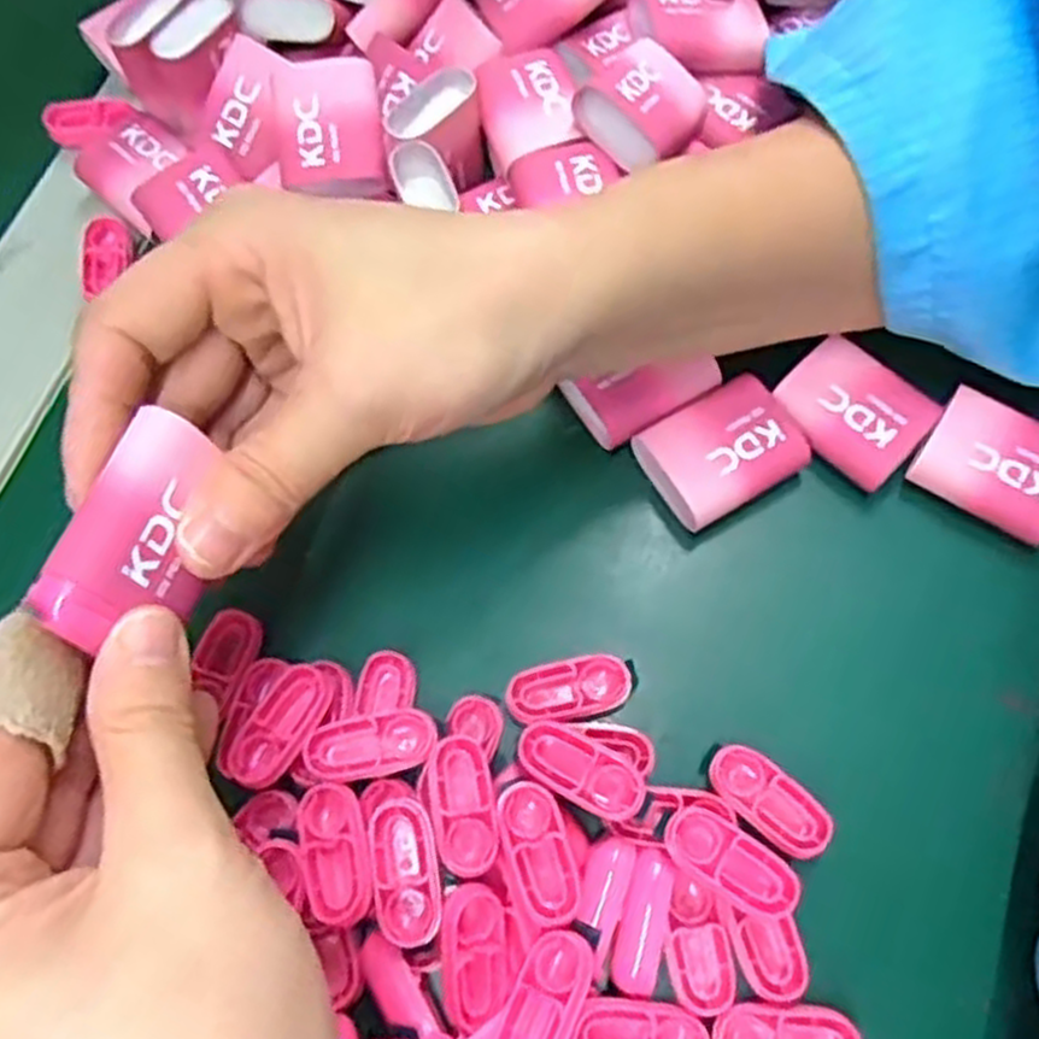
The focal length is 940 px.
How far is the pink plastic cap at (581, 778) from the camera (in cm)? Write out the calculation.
Edges: (520, 734), (642, 806)
Physical span ~ 3.6 cm
Span in pixels = sqrt((642 - 520)**2 + (806 - 734)**2) = 142 px
Distance = focal length * physical span / span in pixels = 940 * 3.6 / 142 = 23.8 cm
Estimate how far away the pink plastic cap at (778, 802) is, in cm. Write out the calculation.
Edges: (713, 753), (826, 848)
Physical span ~ 3.9 cm
Span in pixels = sqrt((826 - 713)**2 + (848 - 753)**2) = 148 px
Distance = focal length * physical span / span in pixels = 940 * 3.9 / 148 = 24.8 cm
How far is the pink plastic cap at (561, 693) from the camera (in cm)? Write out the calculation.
Edges: (505, 704), (633, 677)
Physical span ~ 3.6 cm
Span in pixels = sqrt((633 - 505)**2 + (704 - 677)**2) = 131 px
Distance = focal length * physical span / span in pixels = 940 * 3.6 / 131 = 25.8 cm
